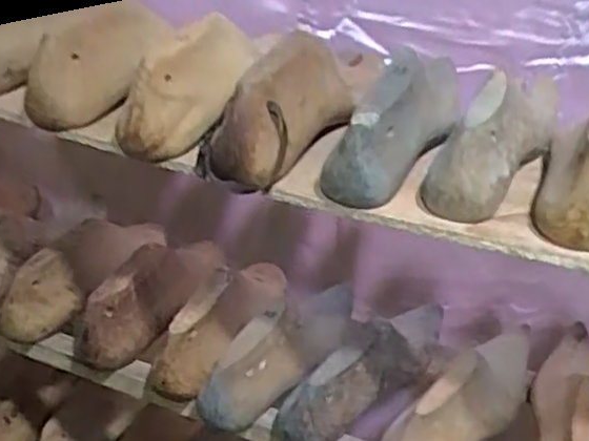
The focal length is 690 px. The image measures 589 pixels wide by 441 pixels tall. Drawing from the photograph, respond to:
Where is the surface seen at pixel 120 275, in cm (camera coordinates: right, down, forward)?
(-16.3, 5.2, 65.7)

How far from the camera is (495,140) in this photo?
457 mm

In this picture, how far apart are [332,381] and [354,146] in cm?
20.7

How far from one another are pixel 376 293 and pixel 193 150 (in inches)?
24.36

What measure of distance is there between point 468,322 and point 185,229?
0.457m

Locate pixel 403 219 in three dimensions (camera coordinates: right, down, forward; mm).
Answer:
(73, 0, 464)

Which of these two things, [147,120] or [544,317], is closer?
[147,120]

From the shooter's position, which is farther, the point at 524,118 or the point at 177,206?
the point at 177,206

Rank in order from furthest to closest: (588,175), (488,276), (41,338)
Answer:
(488,276) → (41,338) → (588,175)

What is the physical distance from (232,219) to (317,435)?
48.1 centimetres

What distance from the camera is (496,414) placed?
0.621m

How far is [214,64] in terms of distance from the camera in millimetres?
691

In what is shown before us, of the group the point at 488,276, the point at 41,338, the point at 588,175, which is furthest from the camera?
the point at 488,276

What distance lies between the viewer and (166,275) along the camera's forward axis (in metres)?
0.710

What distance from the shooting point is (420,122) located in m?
0.515

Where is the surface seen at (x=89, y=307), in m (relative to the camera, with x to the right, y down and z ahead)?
(-0.185, 0.079, 0.635)

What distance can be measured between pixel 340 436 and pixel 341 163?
0.247m

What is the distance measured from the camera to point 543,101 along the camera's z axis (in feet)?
1.880

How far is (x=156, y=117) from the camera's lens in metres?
0.492

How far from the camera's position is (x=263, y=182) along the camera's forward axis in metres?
0.493

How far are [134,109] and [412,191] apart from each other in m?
0.210

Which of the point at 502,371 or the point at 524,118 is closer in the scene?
the point at 524,118

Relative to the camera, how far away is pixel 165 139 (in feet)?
1.641
